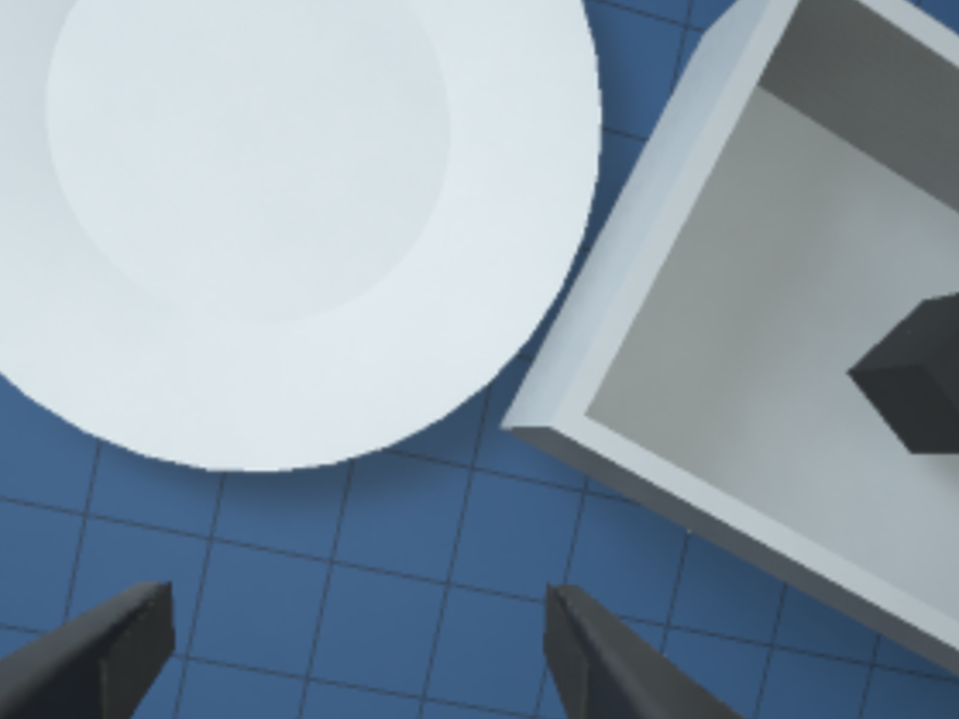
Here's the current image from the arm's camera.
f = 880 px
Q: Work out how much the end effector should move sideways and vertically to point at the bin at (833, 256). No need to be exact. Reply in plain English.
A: The in-plane displacement between the gripper axis and the bin amounts to 163 mm to the right and 75 mm up.
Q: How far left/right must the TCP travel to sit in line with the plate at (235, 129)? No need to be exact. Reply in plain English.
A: For the fingers to line up with the plate, the hand should shift 47 mm to the left.
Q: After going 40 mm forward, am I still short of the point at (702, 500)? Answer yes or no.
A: Yes
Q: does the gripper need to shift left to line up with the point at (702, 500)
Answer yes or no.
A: No
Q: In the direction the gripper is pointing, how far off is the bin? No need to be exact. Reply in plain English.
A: The forward distance from the fingertips along the tool axis to the bin is 165 mm.
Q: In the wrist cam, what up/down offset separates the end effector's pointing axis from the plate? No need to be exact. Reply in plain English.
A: To line the gripper up with the plate in its own frame, it must move 115 mm up.
